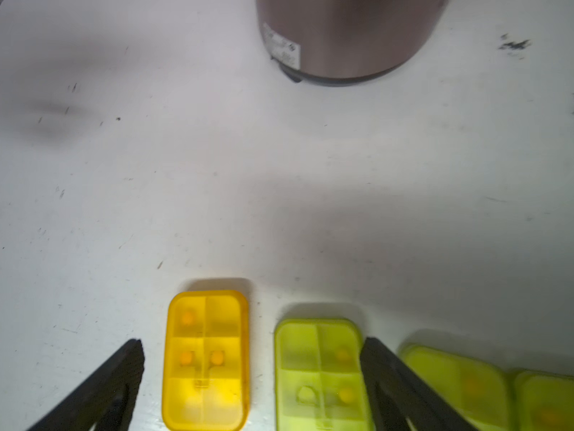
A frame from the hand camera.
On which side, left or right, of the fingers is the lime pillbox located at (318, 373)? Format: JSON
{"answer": "right"}
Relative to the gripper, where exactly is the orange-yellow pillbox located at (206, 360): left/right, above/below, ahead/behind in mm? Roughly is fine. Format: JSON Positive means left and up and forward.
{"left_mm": 39, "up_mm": -101, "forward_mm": 64}
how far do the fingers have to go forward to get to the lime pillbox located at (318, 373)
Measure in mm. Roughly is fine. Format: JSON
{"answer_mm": 51}
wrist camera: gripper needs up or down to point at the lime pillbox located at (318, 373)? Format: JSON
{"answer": "down"}
